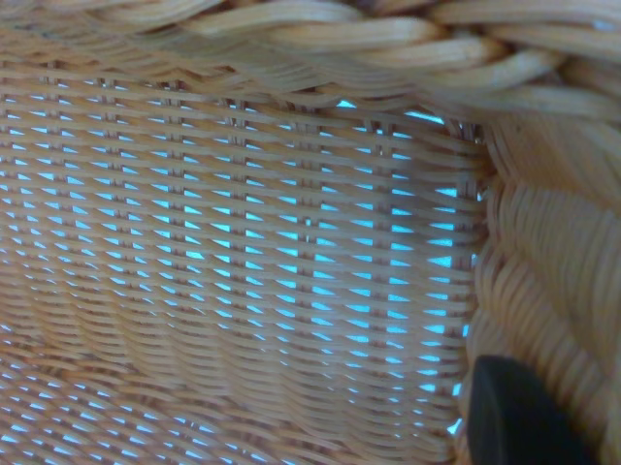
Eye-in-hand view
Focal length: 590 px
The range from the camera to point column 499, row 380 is 0.11 metres.
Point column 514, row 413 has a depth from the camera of 0.10 metres.
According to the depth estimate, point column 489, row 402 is 0.11 metres from the camera.
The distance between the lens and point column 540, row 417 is 0.10 metres.
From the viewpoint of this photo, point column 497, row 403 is 0.10 metres away.
